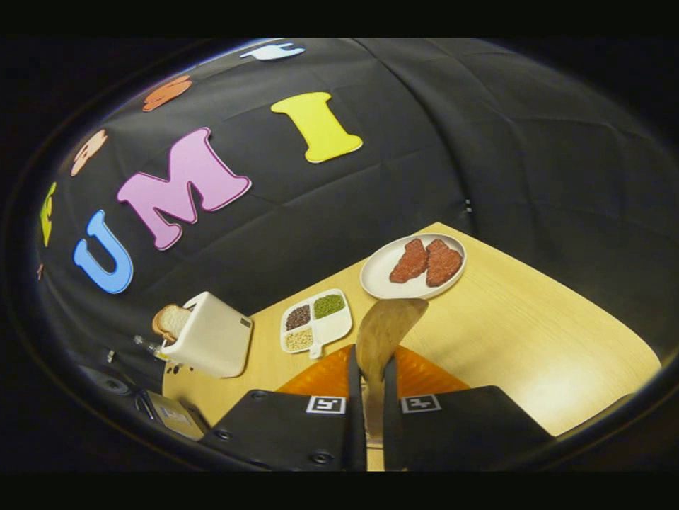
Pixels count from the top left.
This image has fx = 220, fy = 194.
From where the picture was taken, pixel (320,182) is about 50.7 cm away.
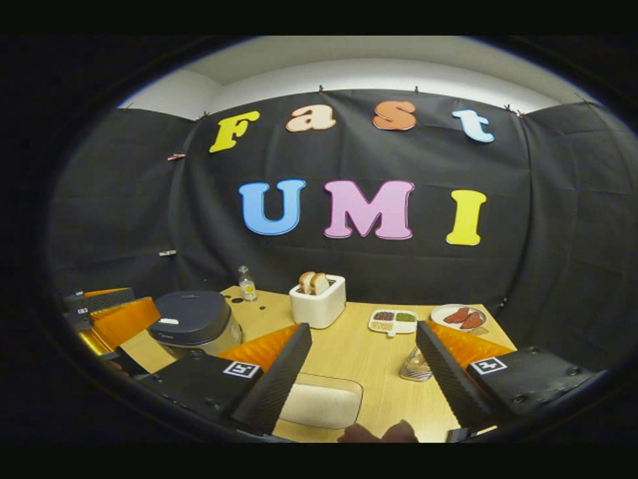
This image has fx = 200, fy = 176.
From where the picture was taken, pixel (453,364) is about 6.0 cm away.
